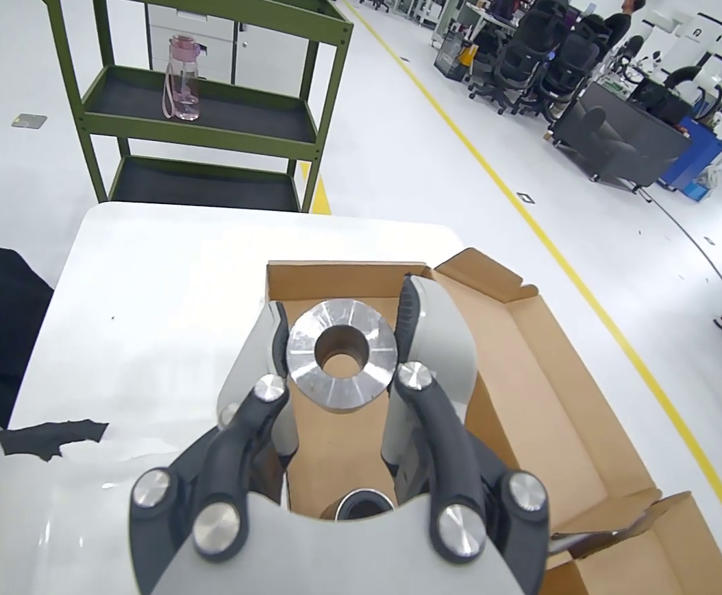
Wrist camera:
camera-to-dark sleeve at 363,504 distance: 0.24 m
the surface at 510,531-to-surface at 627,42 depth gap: 2.95 m
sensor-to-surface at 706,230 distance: 3.06 m
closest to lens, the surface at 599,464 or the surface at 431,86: the surface at 599,464
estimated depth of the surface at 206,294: 0.40 m
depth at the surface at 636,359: 1.50 m
